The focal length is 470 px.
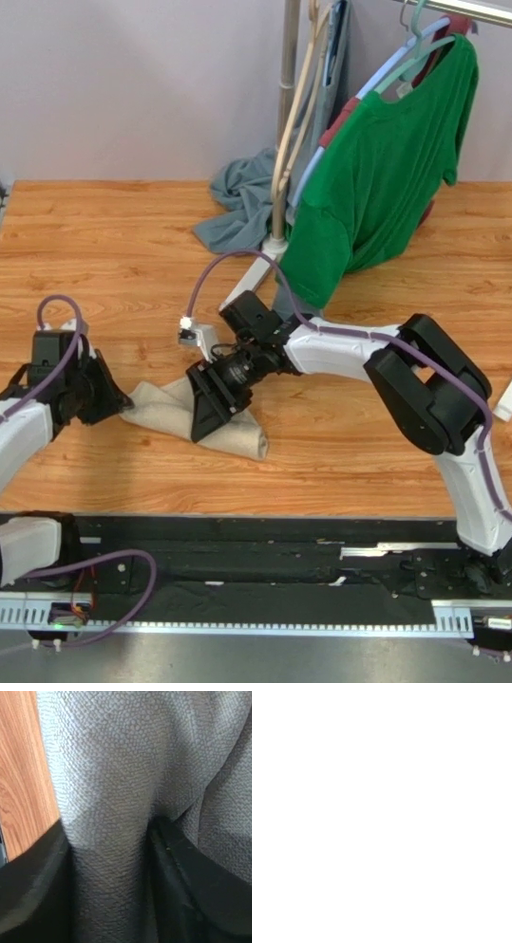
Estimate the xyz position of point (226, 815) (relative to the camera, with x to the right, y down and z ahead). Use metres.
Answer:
(0.028, -0.001, 0.133)

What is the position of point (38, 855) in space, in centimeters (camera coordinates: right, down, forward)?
(-1.9, 0.8, 10.5)

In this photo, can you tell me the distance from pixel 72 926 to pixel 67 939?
14 millimetres

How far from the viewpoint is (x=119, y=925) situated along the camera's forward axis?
120 millimetres

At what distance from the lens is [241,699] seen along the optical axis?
0.116 metres

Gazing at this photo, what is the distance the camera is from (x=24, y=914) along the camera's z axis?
73mm

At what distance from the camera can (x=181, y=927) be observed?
8.1 cm

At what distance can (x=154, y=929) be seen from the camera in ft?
0.436

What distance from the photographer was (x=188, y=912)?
0.251 ft

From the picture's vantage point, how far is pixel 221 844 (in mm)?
137

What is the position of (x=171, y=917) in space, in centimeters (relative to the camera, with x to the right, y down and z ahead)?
(0.9, 2.0, 9.6)

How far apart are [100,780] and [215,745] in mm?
33

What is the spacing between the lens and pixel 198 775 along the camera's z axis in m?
0.128

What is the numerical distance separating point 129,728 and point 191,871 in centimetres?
3.9

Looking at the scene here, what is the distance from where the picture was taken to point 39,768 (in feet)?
0.695

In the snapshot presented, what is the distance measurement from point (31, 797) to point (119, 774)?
0.382 ft

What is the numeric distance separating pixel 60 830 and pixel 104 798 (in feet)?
0.052
